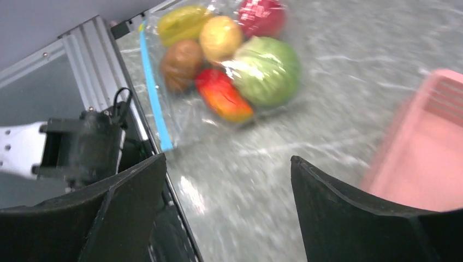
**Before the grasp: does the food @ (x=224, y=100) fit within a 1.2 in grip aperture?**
No.

